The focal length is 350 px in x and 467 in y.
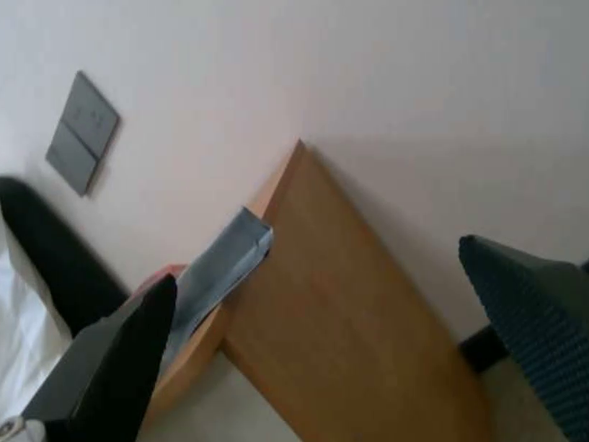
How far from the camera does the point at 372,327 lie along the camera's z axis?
432 millimetres

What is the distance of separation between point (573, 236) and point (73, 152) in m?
0.837

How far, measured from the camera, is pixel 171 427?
320 mm

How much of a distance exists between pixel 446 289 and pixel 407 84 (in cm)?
26.7

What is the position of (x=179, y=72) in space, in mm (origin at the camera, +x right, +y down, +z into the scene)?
(-182, -176, 548)

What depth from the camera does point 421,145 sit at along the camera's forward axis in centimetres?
50.3

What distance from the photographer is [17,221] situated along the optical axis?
68.6 centimetres

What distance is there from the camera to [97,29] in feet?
1.819

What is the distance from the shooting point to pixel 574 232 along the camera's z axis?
502mm

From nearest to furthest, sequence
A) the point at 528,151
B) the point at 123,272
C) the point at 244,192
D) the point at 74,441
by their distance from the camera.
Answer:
the point at 74,441
the point at 528,151
the point at 244,192
the point at 123,272

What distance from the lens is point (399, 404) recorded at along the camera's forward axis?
0.400 metres

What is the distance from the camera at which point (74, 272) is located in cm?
70.4

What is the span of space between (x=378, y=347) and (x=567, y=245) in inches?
12.76

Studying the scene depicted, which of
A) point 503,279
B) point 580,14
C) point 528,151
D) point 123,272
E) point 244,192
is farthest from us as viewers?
point 123,272

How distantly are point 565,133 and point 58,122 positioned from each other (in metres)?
0.813

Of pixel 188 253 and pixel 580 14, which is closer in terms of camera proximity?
pixel 580 14

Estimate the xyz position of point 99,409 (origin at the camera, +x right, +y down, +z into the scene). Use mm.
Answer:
(-46, 34, 84)

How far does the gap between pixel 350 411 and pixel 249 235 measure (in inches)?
6.48

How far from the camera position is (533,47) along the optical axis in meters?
0.428

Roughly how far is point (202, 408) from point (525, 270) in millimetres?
274

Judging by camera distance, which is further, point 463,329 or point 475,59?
point 463,329

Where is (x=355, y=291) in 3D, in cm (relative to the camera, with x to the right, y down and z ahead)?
(7.6, 6.6, 44.1)
